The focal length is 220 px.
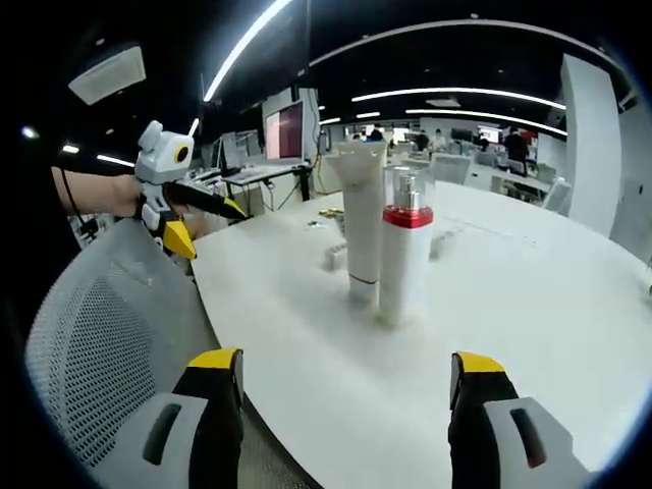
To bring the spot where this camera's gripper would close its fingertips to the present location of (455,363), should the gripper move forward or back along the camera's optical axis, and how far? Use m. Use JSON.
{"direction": "back", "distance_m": 0.036}

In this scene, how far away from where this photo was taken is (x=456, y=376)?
82 millimetres

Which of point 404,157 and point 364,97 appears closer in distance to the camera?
point 404,157

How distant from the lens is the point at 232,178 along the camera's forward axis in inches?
26.95

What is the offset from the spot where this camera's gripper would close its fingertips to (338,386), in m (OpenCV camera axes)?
(-0.012, 0.064, 0.041)

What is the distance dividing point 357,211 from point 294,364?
169mm

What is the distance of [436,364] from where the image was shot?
177 millimetres

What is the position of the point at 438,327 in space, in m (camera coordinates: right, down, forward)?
(0.114, 0.084, 0.219)

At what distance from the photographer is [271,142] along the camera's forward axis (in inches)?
32.80

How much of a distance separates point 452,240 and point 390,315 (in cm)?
22.8

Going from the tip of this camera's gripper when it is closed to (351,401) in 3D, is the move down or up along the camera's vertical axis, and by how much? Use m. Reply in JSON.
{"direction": "down", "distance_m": 0.072}

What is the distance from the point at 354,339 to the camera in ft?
0.714

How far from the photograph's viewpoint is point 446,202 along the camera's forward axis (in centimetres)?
67.4

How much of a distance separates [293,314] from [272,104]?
498.0 centimetres

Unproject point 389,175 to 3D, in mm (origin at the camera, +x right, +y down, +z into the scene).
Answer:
(42, -66, 170)

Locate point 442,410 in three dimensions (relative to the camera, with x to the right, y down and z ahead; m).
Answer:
(0.088, 0.133, 0.132)

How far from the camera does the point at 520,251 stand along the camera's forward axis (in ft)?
1.147

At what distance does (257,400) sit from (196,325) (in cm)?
16.4

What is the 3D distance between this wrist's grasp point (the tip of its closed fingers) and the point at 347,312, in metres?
0.129

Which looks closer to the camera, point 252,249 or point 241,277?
point 241,277

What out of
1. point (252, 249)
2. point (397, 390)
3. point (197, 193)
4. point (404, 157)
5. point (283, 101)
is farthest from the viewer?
point (283, 101)

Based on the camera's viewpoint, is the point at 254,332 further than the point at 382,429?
Yes

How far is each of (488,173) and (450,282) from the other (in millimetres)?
2278

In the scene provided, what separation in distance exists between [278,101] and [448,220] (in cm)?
476.0

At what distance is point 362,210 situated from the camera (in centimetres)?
21.5

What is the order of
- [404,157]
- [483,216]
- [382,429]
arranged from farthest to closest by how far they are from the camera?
[404,157] → [483,216] → [382,429]

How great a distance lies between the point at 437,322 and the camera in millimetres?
226
